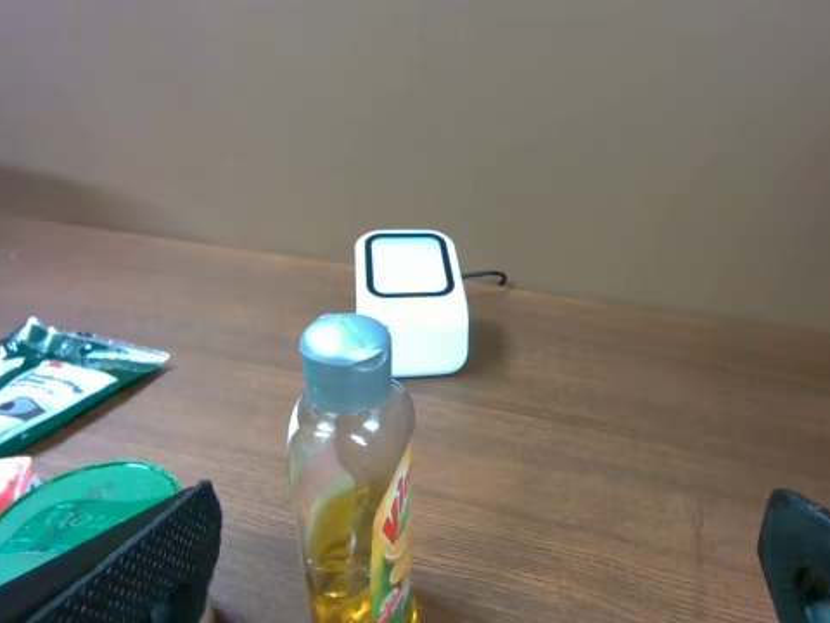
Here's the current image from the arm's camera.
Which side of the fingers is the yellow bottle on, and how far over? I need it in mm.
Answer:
Estimate: 48mm left.
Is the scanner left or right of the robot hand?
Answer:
Left, I think.
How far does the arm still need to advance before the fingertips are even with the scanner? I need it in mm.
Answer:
Around 327mm forward.
